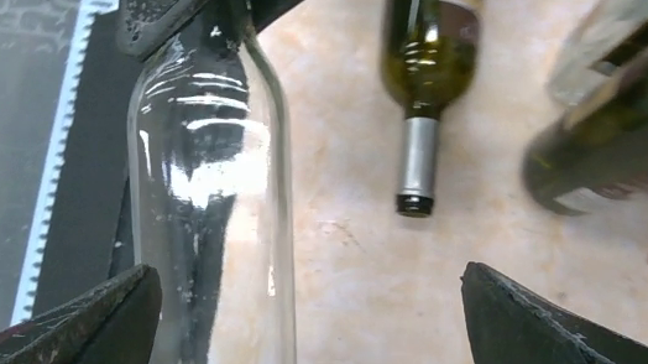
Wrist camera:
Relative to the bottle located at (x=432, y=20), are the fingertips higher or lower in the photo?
lower
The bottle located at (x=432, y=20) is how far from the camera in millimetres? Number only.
376
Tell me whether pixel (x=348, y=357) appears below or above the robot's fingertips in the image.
below
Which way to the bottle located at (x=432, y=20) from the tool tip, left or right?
right
